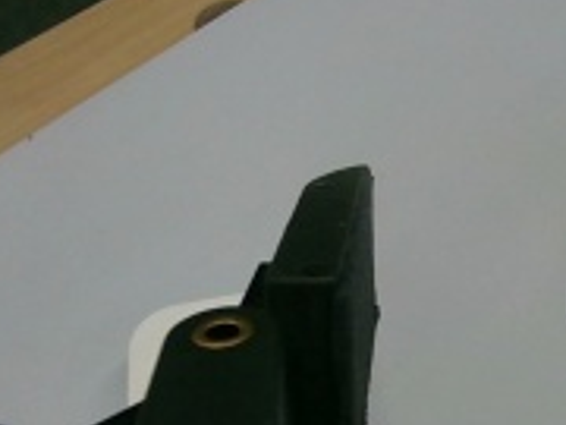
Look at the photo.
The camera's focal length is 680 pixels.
### From where this photo was taken, how far away is pixel (341,259)? Tell me briefly.
Approximately 8.3 cm.

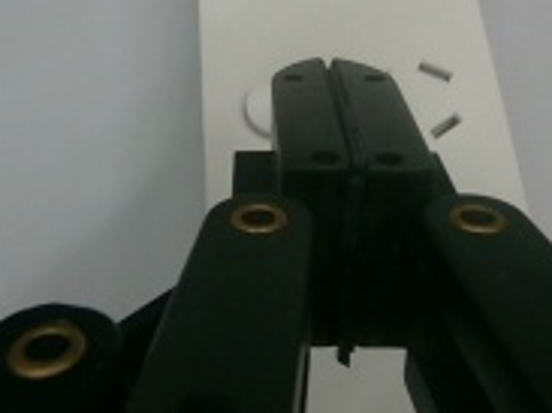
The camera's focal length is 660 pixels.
### From where this photo was taken, how far away is pixel (4,245)? Tell me briefly.
Approximately 16.5 cm.

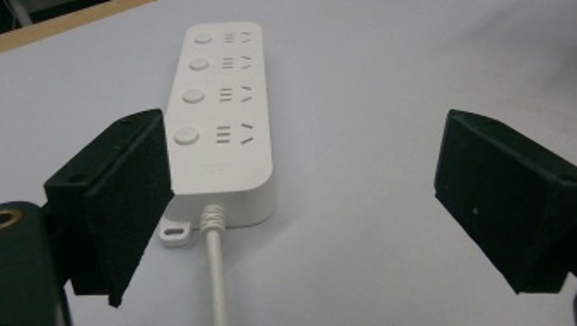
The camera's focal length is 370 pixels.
### From where this photo was taken, how far away is pixel (519,116)? Tell me briefly.
Approximately 28.5 cm.

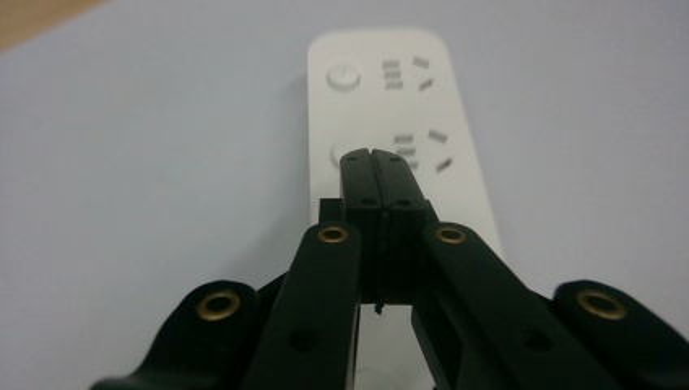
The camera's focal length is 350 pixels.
### From where this photo was taken, how far away is pixel (65,176)? Tell me briefly.
Approximately 17.5 cm.

